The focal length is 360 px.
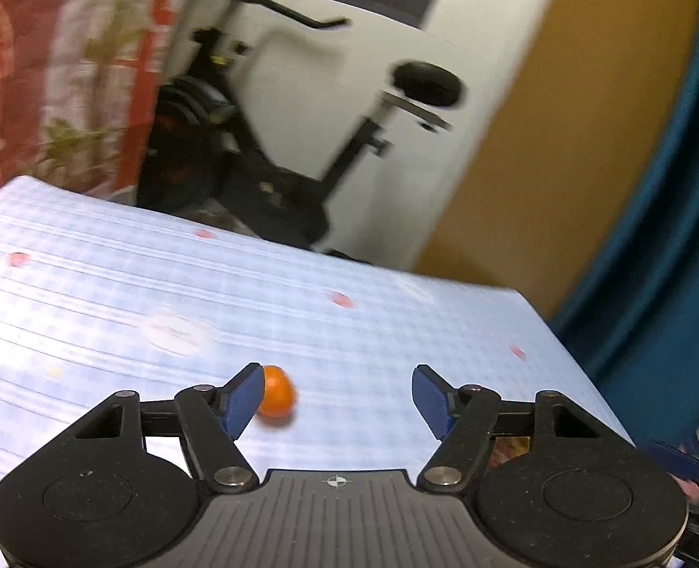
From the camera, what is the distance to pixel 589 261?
1.922 ft

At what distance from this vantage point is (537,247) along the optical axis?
1.978 feet

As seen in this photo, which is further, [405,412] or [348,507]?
[405,412]

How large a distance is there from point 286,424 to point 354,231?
1.122m

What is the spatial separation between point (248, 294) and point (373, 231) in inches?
39.66

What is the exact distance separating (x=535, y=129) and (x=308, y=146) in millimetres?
867

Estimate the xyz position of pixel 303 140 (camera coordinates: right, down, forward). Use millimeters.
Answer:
(-161, -513, 1199)

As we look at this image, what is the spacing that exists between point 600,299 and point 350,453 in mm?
625

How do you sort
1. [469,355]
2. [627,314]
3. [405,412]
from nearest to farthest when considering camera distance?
[405,412] < [469,355] < [627,314]

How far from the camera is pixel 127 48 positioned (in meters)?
0.628

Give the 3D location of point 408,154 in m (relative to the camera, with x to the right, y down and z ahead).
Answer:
(0.206, -0.444, 1.160)

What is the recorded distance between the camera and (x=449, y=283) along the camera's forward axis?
1.775 feet

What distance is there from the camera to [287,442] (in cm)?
22.4

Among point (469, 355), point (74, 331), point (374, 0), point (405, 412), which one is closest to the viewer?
point (74, 331)

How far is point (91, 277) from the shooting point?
0.850 feet

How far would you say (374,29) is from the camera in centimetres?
96.7

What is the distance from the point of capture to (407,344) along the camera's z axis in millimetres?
371

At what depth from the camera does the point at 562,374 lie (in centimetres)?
45.1

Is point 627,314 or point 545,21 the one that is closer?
point 545,21

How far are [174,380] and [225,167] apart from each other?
3.120 ft

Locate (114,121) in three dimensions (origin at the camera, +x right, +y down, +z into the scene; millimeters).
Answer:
(-629, -442, 735)

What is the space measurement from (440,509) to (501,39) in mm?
1316

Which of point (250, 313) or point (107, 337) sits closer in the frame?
point (107, 337)
